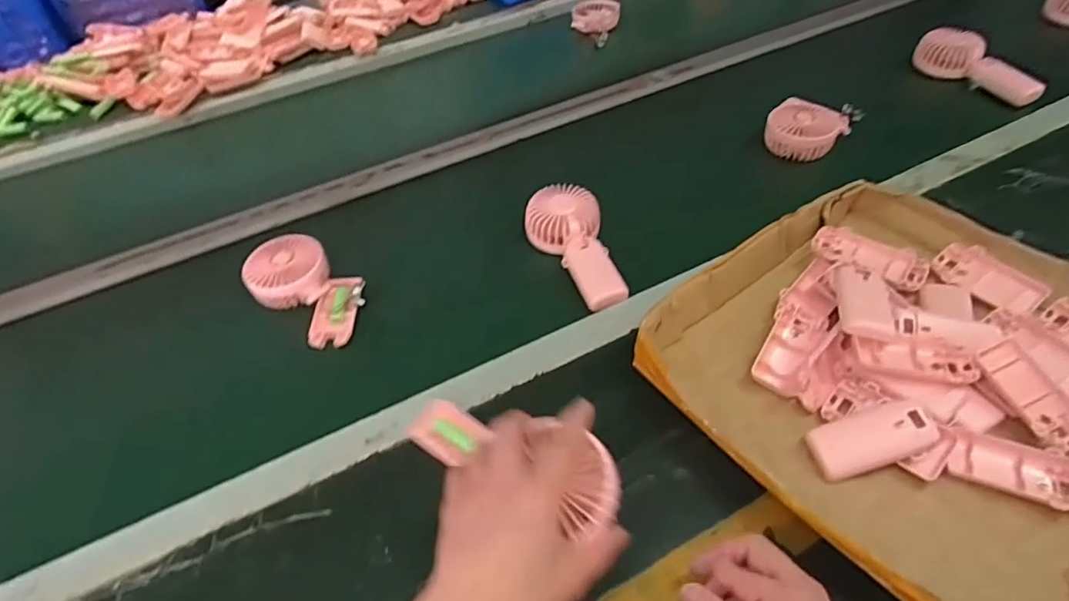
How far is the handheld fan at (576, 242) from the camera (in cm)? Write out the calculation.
Endpoints: (551, 184), (596, 312)
Physical size ≈ 15.4 cm
Size in pixels = √((596 - 551)² + (312 - 184)²) = 136 px
Focal length ≈ 600 px
Distance = focal length · physical size / size in pixels = 600 · 15.4 / 136 = 67.9 cm
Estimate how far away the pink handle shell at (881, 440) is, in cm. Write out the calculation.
Endpoints: (813, 459), (932, 419)
Physical size ≈ 10.3 cm
Size in pixels = √((932 - 813)² + (459 - 419)²) = 126 px
Distance = focal length · physical size / size in pixels = 600 · 10.3 / 126 = 49.0 cm
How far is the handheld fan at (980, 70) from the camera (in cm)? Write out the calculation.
Endpoints: (918, 41), (1046, 87)
Physical size ≈ 19.7 cm
Size in pixels = √((1046 - 918)² + (87 - 41)²) = 136 px
Distance = focal length · physical size / size in pixels = 600 · 19.7 / 136 = 86.9 cm
